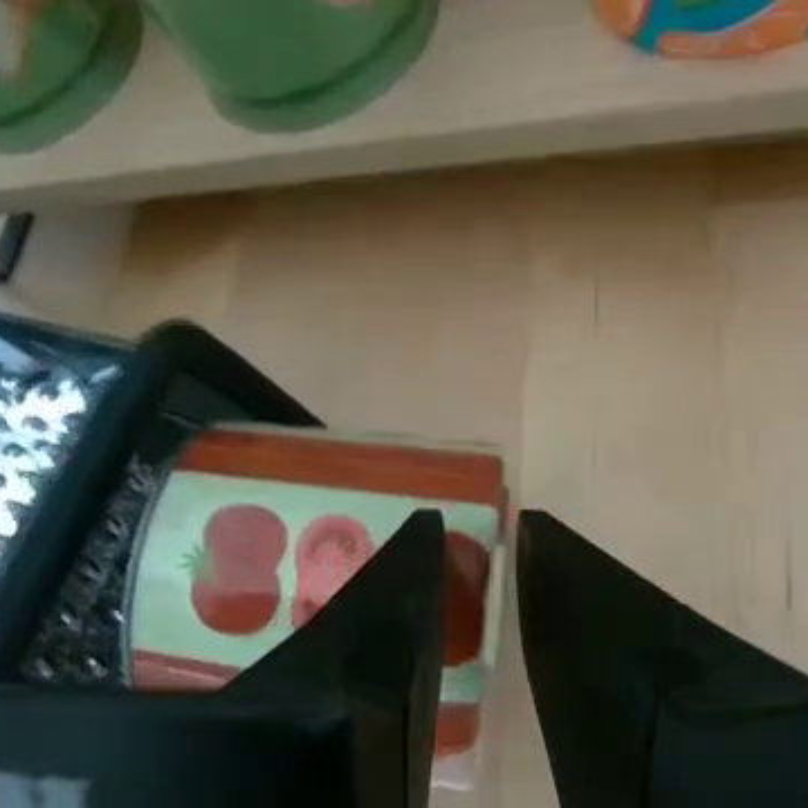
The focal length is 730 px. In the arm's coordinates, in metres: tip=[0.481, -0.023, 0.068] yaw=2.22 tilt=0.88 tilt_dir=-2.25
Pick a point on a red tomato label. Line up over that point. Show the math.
Red tomato label: at (324, 571)
Where the gripper would land: (479, 543)
Offset right in the picture ≈ -0.025 m
Offset up in the picture ≈ -0.003 m
Picture right, in the arm's axes = (cos(yaw), sin(yaw)) = (cos(2.22), sin(2.22)) = (-0.605, 0.797)
Picture up, in the arm's axes = (-sin(yaw), cos(yaw)) = (-0.797, -0.605)
Move = offset right * picture right + offset up * picture up = -0.025 * (-0.605, 0.797) + (-0.003) * (-0.797, -0.605) = (0.018, -0.018) m
New position = tip + move = (0.481, -0.023) + (0.018, -0.018) = (0.499, -0.041) m
Length of the move = sqrt(0.018^2 + (-0.018)^2) = 0.025 m
Lined up already (within 0.02 m)? 0.025 >= 0.02, so no
